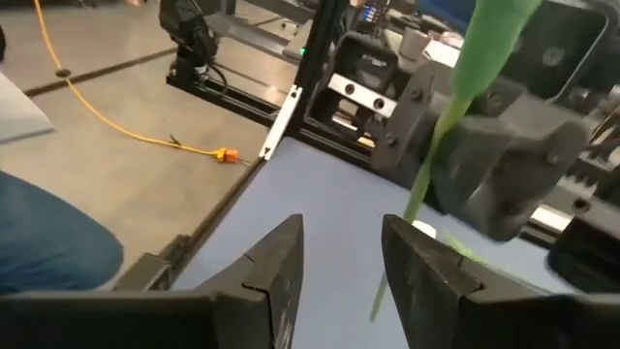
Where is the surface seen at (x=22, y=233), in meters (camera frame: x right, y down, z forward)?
(-0.534, 0.104, 0.567)

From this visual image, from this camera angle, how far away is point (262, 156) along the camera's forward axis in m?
0.555

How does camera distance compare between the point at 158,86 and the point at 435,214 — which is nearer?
the point at 435,214

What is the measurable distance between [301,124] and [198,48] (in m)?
0.250

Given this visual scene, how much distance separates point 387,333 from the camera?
1.198 feet

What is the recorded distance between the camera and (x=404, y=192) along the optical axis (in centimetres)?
61.7

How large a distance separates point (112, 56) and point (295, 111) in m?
2.405

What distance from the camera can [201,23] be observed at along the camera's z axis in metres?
0.585

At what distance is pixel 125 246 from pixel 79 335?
1.431 m

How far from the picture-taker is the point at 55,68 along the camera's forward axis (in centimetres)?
198.7

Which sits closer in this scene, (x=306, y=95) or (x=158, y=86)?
(x=306, y=95)

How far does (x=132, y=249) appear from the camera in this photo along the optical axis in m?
1.237

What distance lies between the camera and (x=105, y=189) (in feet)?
4.634

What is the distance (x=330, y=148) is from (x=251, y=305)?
59.2 cm

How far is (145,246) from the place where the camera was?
4.158 feet

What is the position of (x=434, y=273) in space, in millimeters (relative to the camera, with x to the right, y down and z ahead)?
(26, 21, 67)

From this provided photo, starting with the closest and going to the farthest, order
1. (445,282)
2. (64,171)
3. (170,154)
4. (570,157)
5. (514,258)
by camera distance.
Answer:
1. (445,282)
2. (570,157)
3. (514,258)
4. (64,171)
5. (170,154)

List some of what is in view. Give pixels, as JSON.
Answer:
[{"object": "stem", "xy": [426, 184]}]
